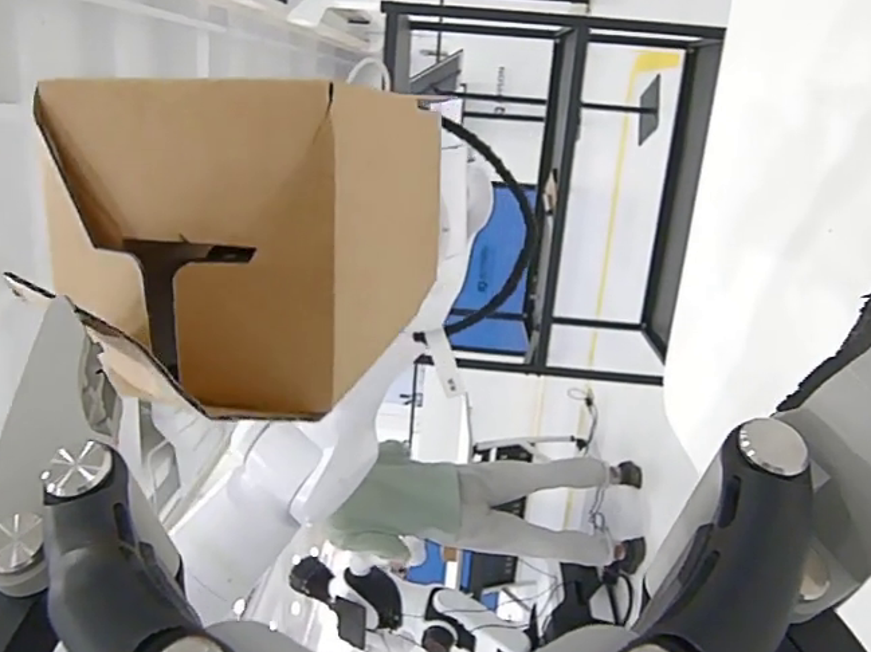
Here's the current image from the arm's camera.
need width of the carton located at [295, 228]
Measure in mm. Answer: about 114 mm
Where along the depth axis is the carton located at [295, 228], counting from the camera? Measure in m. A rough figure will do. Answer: about 0.16 m
